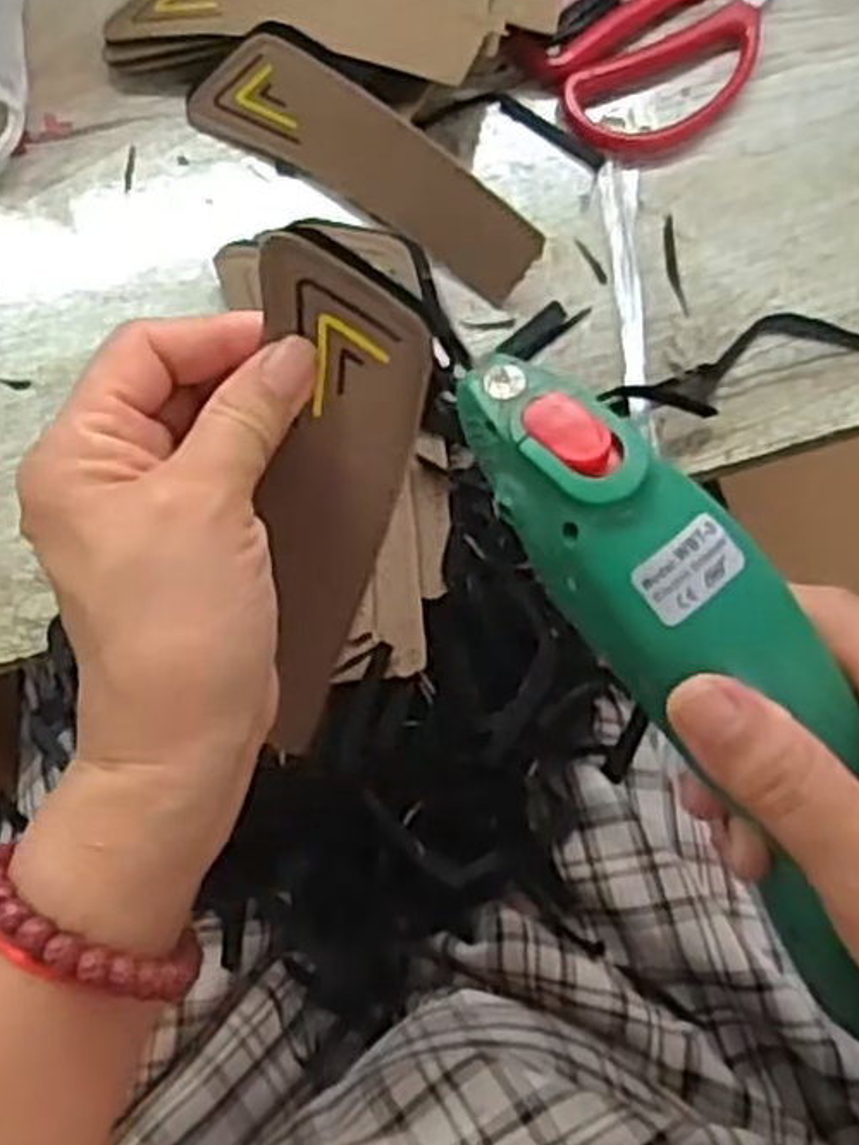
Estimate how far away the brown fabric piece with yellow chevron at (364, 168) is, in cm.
46.8
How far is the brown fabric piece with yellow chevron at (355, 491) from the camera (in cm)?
32.2
